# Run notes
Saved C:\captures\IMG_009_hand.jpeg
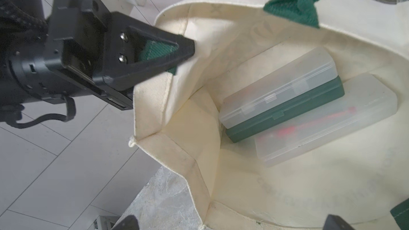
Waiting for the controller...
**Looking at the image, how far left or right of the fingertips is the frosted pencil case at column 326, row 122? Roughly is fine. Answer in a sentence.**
The TCP must translate sideways to align with the frosted pencil case at column 326, row 122, by 14 cm to the right.

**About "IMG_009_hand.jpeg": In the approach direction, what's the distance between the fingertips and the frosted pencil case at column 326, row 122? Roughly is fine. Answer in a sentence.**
The approach-axis offset between the TCP and the frosted pencil case at column 326, row 122 is 18 cm.

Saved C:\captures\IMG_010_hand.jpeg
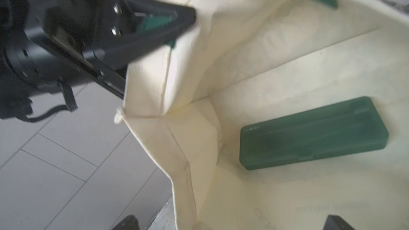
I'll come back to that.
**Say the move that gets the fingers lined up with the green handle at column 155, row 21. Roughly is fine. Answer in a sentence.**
Relative to where the gripper currently aims, the green handle at column 155, row 21 lies 7 cm to the left and 8 cm up.

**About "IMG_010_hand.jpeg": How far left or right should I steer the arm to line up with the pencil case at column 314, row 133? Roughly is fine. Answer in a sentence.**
The sideways correction needed to align the end effector with the pencil case at column 314, row 133 is 10 cm to the right.

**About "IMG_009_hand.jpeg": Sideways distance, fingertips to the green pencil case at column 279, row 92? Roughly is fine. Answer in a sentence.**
Taken left-right from the claw, the green pencil case at column 279, row 92 is located 7 cm to the right.

